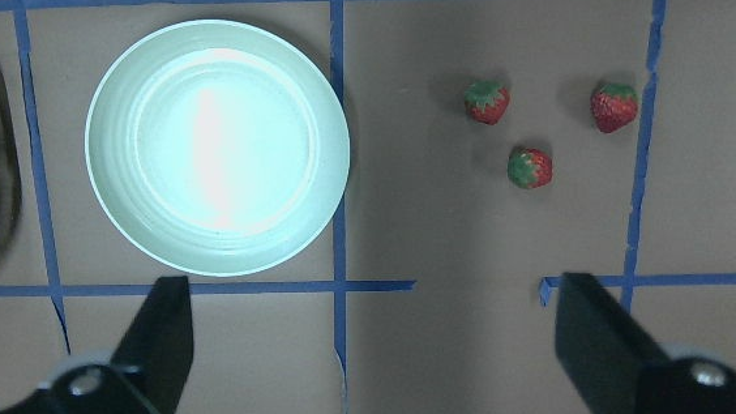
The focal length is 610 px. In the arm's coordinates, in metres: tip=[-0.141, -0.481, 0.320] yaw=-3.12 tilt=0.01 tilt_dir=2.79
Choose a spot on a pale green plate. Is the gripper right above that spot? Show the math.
Pale green plate: pixel (218, 140)
Where the gripper would land: (350, 108)
Offset right in the picture ≈ -0.101 m
Offset up in the picture ≈ -0.021 m
Picture right, in the arm's axes = (cos(yaw), sin(yaw)) = (cos(-3.12), sin(-3.12)) = (-1.000, -0.022)
Picture up, in the arm's axes = (-sin(yaw), cos(yaw)) = (0.022, -1.000)
Move = offset right × picture right + offset up × picture up = -0.101 × (-1.000, -0.022) + (-0.021) × (0.022, -1.000) = (0.101, 0.023) m
New position = tip + move = (-0.141, -0.481) + (0.101, 0.023) = (-0.040, -0.458) m
Length of the move = √(0.101² + 0.023²) = 0.104 m
Lined up (within 0.02 m)? 0.104 ≥ 0.02, so no
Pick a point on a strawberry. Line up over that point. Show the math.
Strawberry: pixel (612, 101)
Where the gripper would land: (350, 108)
Offset right in the picture ≈ 0.188 m
Offset up in the picture ≈ 0.006 m
Picture right, in the arm's axes = (cos(yaw), sin(yaw)) = (cos(-3.12), sin(-3.12)) = (-1.000, -0.022)
Picture up, in the arm's axes = (-sin(yaw), cos(yaw)) = (0.022, -1.000)
Move = offset right × picture right + offset up × picture up = 0.188 × (-1.000, -0.022) + 0.006 × (0.022, -1.000) = (-0.188, -0.010) m
New position = tip + move = (-0.141, -0.481) + (-0.188, -0.010) = (-0.329, -0.491) m
Length of the move = √((-0.188)² + (-0.010)²) = 0.188 m
Lined up to begin with (within 0.02 m)? 0.188 ≥ 0.02, so no
